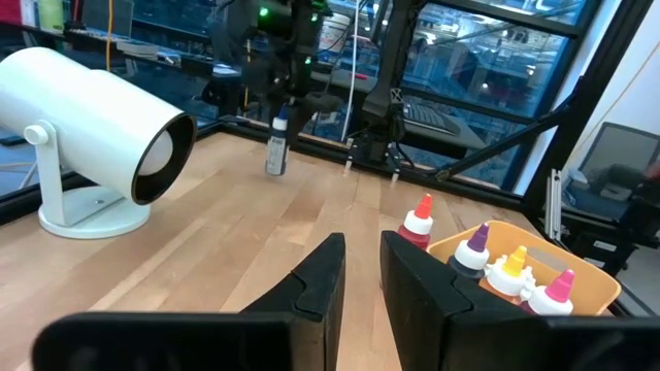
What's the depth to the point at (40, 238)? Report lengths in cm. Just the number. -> 32.7
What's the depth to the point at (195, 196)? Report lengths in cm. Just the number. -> 47.8
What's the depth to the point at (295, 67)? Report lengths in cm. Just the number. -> 46.9
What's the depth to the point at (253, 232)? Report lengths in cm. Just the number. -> 43.0
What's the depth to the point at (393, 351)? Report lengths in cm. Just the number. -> 30.6
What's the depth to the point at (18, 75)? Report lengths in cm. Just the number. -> 29.1
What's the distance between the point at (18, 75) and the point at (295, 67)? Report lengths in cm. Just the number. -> 29.5
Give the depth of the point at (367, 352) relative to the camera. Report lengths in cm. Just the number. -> 29.8
